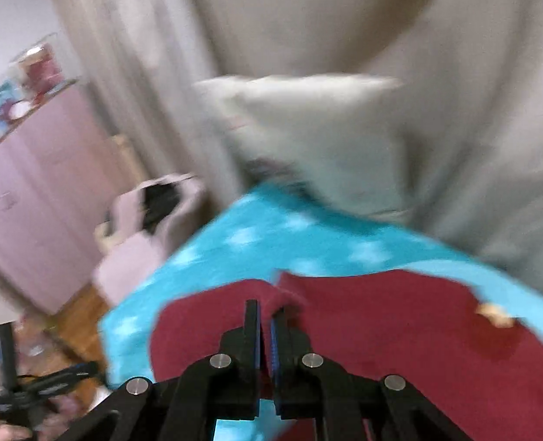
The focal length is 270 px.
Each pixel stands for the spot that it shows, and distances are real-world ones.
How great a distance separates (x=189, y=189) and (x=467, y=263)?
966mm

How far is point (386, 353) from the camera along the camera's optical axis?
263 millimetres

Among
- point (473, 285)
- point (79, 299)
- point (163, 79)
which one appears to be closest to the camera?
point (473, 285)

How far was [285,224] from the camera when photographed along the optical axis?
48.8 centimetres

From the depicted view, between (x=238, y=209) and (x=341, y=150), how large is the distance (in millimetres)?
281

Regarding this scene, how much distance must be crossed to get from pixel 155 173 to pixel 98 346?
3.432ft

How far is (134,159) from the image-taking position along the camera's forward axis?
4.212 ft

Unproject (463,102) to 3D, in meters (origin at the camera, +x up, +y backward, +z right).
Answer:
(0.146, -0.240, 0.232)

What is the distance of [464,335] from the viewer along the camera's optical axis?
0.816 feet

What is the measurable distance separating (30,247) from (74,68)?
1188mm

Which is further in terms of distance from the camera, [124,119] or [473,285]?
[124,119]

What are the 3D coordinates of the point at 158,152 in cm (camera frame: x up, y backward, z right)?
(31.6, -111.3, -50.9)

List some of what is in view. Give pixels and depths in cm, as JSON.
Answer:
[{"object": "dark red garment", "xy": [415, 341], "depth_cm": 26.3}]

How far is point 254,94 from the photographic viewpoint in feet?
1.155

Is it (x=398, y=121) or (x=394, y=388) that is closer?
(x=394, y=388)

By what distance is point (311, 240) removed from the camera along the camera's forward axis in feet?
1.458

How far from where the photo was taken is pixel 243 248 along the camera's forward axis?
46.7cm

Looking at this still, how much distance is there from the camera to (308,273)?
15.67 inches
